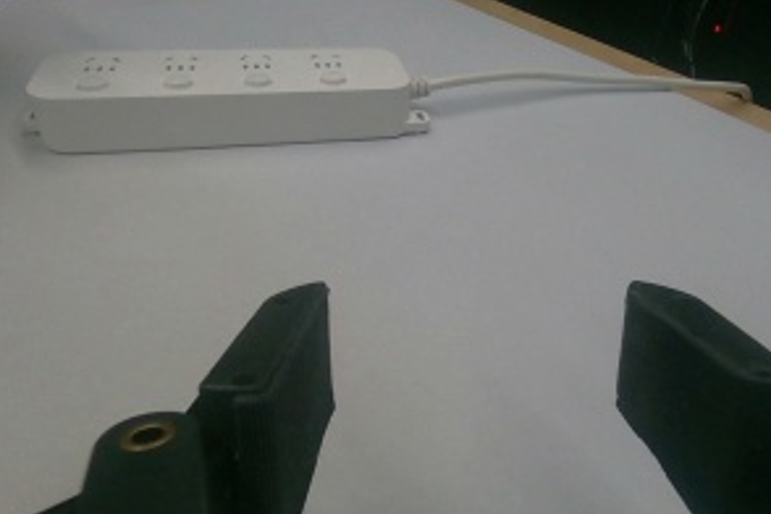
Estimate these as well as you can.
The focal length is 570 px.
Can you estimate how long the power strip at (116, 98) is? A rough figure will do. About 0.20 meters.
